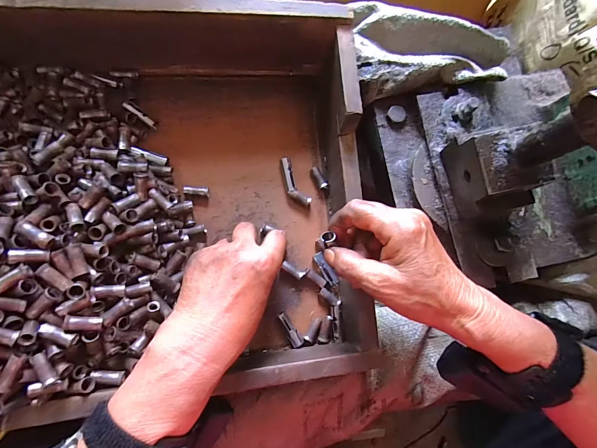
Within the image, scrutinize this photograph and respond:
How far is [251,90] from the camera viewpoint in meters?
0.38

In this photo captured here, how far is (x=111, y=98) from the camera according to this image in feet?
1.09

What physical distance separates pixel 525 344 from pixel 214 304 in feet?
0.73

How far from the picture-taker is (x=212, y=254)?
0.26 metres

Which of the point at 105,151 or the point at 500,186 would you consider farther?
the point at 105,151

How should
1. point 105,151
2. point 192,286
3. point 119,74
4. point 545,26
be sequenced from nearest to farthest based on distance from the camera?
point 192,286
point 105,151
point 119,74
point 545,26

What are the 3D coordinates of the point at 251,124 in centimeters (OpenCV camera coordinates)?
(-5.5, -11.7, 38.3)

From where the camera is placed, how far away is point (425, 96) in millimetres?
335

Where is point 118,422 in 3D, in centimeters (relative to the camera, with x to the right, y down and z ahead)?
(-12.1, 13.3, 21.9)

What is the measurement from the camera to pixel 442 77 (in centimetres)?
33.1

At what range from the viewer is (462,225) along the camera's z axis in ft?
1.04

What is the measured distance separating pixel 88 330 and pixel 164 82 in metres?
0.26

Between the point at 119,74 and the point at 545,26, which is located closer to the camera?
the point at 119,74

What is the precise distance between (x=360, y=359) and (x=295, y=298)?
0.295 ft

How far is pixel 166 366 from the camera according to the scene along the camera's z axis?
0.23m

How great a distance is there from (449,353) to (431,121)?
0.22 m

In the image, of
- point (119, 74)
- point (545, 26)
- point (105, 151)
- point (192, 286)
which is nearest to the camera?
point (192, 286)

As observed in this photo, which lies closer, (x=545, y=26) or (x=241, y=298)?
(x=241, y=298)

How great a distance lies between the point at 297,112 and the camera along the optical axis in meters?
0.38

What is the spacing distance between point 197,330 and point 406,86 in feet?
0.99

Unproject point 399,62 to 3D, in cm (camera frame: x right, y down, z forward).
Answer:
(10.3, -16.4, 33.3)

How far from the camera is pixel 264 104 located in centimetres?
38.4

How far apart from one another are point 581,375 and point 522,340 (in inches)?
1.81
